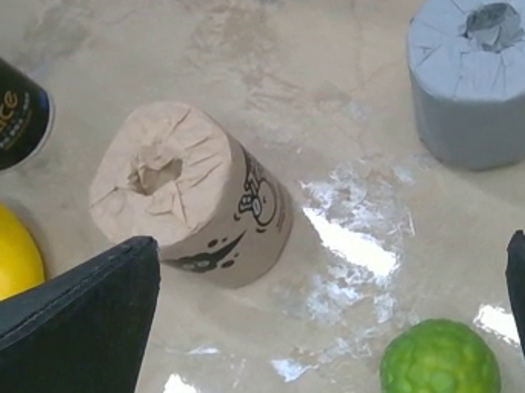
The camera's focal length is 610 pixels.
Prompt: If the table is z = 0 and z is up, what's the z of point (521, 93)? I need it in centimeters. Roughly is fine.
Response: 11

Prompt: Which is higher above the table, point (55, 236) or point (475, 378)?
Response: point (475, 378)

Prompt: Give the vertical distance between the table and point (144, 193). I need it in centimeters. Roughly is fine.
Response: 11

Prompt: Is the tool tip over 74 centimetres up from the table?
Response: no

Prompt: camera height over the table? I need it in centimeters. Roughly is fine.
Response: 44

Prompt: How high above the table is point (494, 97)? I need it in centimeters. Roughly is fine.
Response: 11

